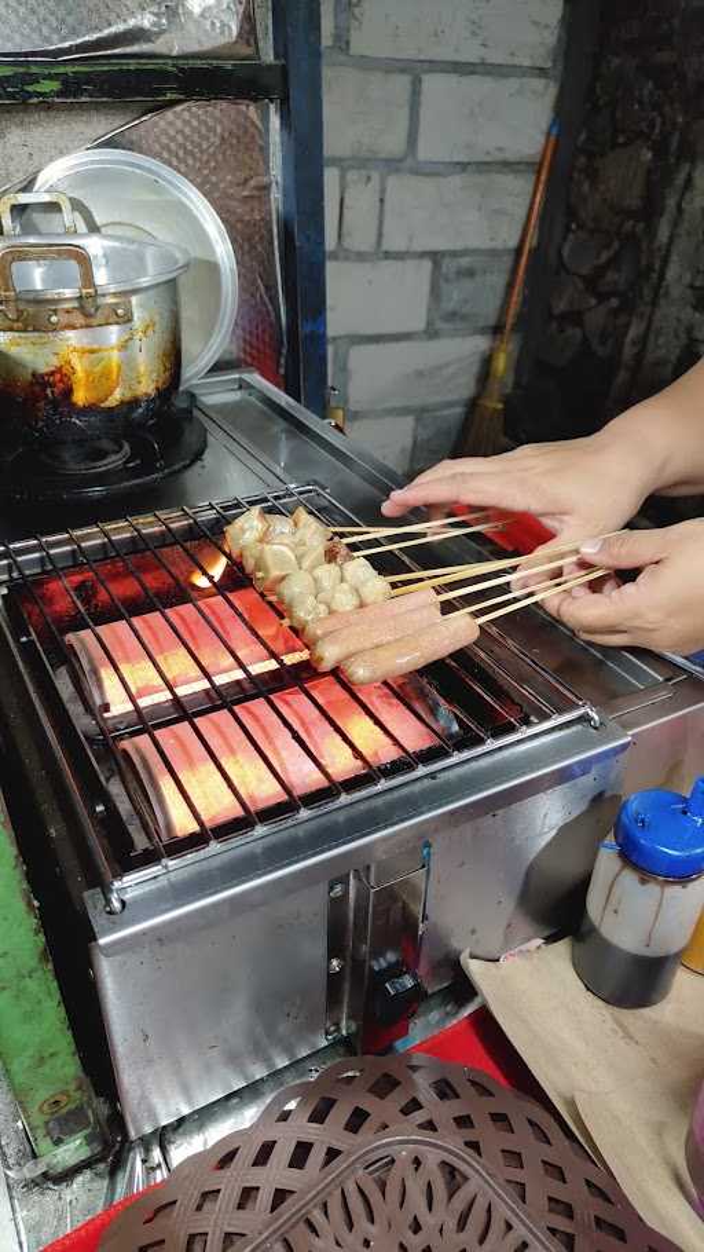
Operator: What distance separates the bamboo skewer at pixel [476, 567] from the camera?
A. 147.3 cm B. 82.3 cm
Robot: B
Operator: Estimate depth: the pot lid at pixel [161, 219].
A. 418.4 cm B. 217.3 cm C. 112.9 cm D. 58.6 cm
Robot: C
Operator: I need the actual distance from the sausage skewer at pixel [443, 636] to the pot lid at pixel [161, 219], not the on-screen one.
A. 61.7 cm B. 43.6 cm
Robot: A
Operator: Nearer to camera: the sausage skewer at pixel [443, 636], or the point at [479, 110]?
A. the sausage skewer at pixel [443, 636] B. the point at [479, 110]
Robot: A
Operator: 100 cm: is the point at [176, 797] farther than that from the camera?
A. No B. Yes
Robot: A
